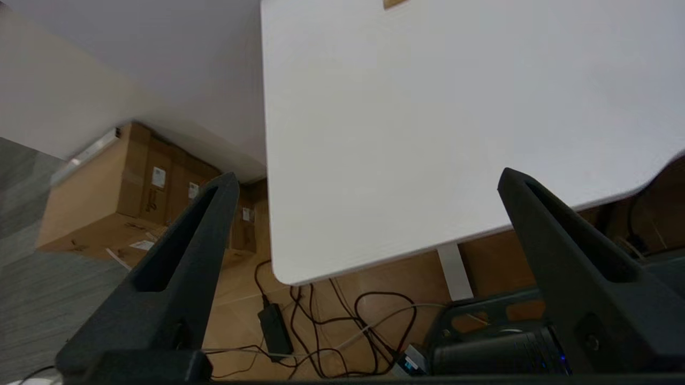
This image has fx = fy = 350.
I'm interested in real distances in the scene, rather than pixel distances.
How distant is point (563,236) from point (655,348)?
About 3.1 cm, straight-line.
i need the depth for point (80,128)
Its depth is about 105.7 cm.
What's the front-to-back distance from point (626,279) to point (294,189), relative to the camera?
Something like 40.6 cm.
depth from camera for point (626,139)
Close to 32.0 cm.
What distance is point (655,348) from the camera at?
6.0 cm, roughly.
